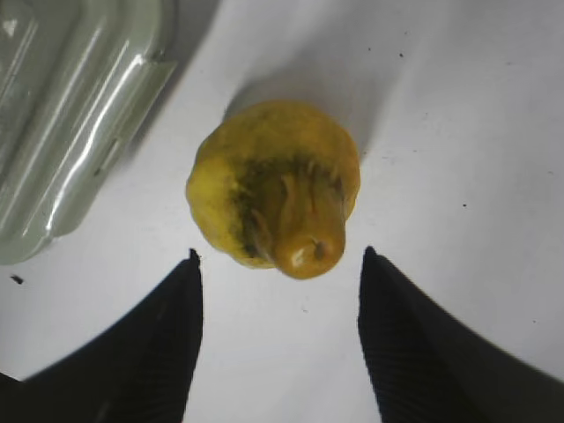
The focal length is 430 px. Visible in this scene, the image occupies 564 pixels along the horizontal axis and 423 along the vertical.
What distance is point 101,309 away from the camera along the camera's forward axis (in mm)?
253

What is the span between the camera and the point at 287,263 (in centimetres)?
13.2

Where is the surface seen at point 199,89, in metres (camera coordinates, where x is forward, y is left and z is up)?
(0.202, 0.039, 0.050)

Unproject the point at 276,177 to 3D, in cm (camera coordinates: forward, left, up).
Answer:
(14.8, 0.3, 0.6)

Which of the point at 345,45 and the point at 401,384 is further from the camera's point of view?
the point at 345,45

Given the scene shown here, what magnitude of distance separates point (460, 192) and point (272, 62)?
0.355 feet

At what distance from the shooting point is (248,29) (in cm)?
19.2

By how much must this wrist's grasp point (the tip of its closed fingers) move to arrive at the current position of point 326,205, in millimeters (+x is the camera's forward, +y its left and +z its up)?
(17, -15, 22)

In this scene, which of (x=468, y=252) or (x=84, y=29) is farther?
(x=468, y=252)

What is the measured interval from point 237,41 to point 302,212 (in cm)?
9.9

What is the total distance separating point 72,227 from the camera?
7.08 inches

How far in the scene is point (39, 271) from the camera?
24.7 cm

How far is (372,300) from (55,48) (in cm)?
12.5

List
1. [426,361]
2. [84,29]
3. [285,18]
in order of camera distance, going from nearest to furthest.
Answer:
[426,361] → [84,29] → [285,18]

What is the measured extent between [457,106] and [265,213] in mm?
109

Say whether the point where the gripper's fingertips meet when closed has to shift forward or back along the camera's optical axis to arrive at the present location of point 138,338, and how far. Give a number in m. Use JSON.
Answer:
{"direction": "back", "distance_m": 0.041}

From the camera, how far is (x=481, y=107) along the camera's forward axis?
19.4 cm

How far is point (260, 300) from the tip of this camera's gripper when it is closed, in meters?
0.124

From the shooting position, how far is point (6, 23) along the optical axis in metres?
0.140

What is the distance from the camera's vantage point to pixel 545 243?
214mm

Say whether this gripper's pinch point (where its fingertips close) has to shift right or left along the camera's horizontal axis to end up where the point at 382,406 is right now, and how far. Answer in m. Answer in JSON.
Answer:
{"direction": "right", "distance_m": 0.025}

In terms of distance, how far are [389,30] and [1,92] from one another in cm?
15.1

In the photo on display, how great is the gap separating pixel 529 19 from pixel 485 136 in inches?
1.97

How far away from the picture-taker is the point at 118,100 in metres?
0.149

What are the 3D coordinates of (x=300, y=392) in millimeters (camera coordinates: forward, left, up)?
(261, -10, -118)

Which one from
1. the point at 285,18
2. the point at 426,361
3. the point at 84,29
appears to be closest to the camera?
the point at 426,361

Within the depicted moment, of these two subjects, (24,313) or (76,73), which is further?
(24,313)
